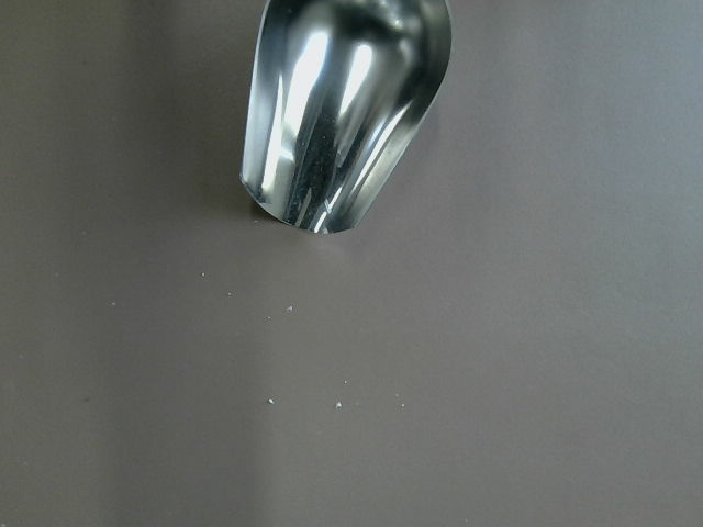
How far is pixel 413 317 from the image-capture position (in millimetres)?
296

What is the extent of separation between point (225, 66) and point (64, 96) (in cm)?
9.3

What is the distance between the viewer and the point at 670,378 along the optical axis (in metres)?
0.301

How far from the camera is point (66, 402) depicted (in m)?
0.291

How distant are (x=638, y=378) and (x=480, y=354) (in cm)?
9.6

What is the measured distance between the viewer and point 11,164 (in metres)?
0.287

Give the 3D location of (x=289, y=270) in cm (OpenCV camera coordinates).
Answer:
(-3.7, 0.5, 29.3)

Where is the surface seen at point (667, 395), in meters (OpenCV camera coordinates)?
(0.187, 0.080, 0.302)

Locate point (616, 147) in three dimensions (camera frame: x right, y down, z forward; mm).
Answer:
(154, -67, 297)

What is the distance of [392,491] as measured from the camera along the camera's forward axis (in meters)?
0.298

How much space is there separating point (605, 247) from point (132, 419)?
0.293 metres

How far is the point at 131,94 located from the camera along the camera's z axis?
11.33 inches

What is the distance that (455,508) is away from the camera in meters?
0.300

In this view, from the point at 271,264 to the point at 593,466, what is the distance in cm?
22.5

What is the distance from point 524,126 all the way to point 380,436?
199mm

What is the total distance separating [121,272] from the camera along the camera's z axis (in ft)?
0.953

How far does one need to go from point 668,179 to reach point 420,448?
0.707ft

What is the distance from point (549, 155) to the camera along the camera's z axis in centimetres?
29.5
